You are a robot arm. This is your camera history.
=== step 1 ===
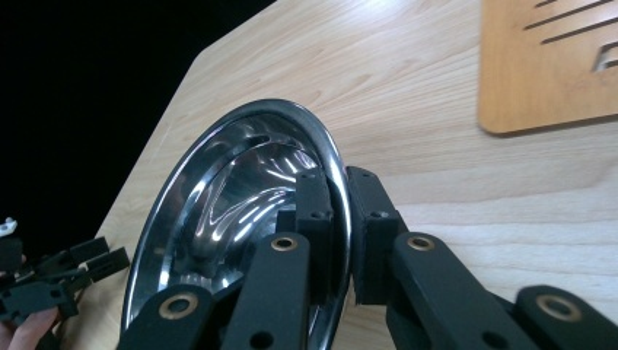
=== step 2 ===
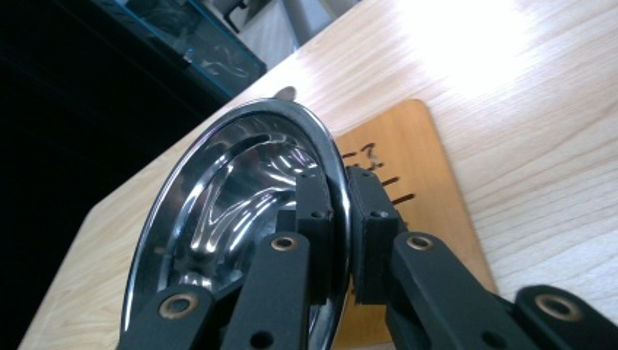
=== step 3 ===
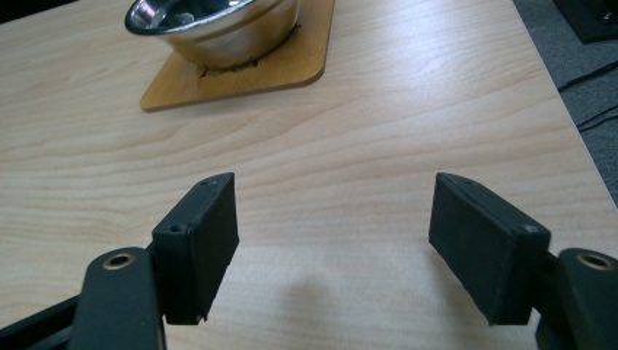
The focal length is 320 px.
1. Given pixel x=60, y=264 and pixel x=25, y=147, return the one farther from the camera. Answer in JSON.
{"estimate": "pixel x=25, y=147"}
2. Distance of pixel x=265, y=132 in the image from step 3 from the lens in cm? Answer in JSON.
{"estimate_cm": 17.7}
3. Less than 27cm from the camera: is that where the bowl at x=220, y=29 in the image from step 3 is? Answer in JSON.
{"estimate": true}
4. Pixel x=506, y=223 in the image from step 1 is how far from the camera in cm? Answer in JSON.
{"estimate_cm": 13.6}
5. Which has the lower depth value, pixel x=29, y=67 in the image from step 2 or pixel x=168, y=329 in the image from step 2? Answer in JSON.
{"estimate": "pixel x=168, y=329 in the image from step 2"}
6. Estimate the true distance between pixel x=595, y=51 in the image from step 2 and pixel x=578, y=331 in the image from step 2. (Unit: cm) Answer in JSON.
{"estimate_cm": 16.1}
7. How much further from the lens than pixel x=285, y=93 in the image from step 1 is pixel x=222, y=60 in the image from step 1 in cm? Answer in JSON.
{"estimate_cm": 19.9}
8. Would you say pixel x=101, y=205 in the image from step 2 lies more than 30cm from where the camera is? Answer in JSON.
{"estimate": true}
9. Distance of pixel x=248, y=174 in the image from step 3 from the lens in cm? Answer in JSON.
{"estimate_cm": 16.1}
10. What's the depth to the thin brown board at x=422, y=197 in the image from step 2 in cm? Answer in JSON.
{"estimate_cm": 16.7}
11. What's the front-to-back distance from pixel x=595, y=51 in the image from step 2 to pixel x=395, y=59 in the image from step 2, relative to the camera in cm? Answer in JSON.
{"estimate_cm": 9.6}
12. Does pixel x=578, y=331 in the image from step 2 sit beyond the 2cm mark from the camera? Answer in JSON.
{"estimate": true}
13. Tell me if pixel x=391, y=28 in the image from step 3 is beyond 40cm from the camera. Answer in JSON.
{"estimate": false}
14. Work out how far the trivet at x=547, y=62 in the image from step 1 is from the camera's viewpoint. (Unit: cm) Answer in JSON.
{"estimate_cm": 15.6}
